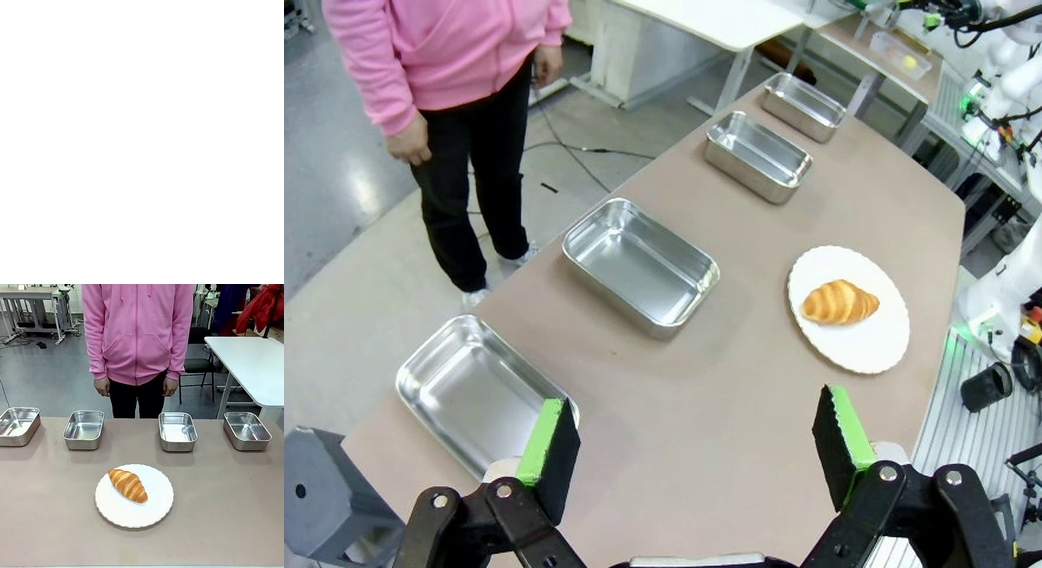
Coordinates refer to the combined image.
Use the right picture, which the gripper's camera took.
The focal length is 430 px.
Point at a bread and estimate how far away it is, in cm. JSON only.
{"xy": [840, 301], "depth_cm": 57.3}
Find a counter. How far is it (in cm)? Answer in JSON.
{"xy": [687, 391], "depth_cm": 51.1}
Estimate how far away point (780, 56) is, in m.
2.49
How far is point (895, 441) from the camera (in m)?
0.53
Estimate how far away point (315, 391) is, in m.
1.15
